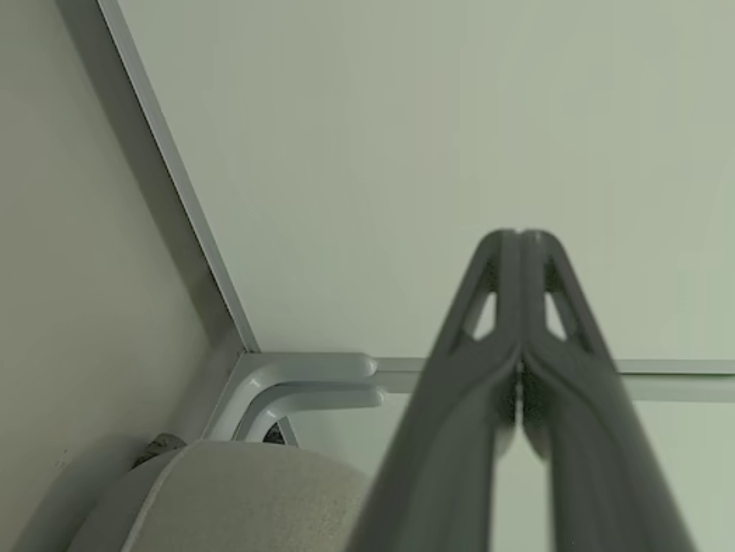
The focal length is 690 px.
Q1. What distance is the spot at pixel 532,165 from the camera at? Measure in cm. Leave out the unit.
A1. 68.6

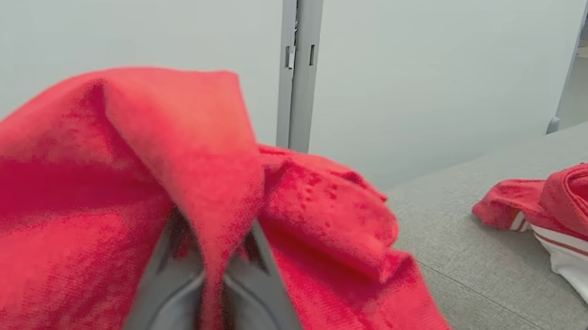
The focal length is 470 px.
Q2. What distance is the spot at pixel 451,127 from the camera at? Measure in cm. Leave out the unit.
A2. 113.5

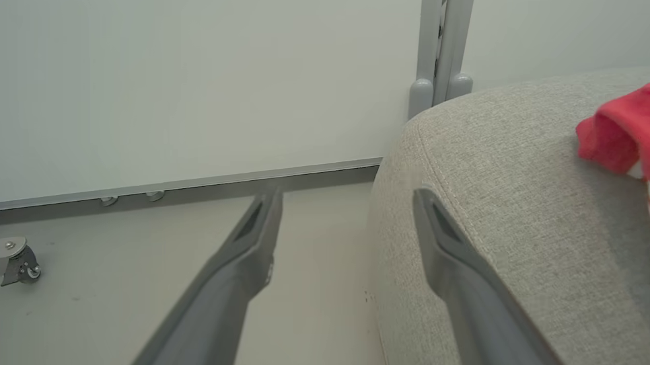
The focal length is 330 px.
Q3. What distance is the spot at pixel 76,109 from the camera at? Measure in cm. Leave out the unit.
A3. 53.0

